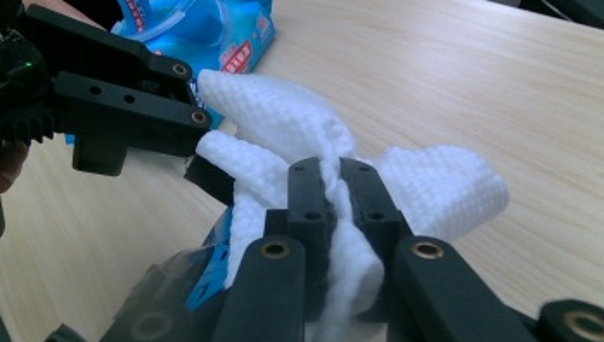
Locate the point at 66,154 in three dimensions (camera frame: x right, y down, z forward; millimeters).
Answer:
(-216, -15, 340)

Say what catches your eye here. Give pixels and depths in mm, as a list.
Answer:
- white wet wipe [440,187]: 100 mm

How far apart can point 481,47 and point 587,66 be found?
3.39 inches

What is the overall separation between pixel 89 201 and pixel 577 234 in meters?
0.34

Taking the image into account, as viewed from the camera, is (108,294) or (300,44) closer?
(108,294)

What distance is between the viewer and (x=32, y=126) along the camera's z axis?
11.0cm

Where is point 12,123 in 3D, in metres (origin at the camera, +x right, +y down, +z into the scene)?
(-0.081, -0.013, 0.103)

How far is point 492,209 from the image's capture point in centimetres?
10.2

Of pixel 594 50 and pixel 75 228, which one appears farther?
pixel 594 50

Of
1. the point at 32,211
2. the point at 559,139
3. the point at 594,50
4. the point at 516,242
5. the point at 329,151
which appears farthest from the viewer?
the point at 594,50

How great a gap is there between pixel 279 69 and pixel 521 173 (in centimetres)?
23.5

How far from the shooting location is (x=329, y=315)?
0.248 feet

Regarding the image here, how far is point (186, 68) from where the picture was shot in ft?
0.45

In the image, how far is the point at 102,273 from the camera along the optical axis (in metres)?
0.25

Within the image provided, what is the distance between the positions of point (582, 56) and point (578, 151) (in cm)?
12.1

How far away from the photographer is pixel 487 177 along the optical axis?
0.10 m

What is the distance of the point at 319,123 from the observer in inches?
3.97

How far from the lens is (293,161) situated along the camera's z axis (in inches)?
4.12
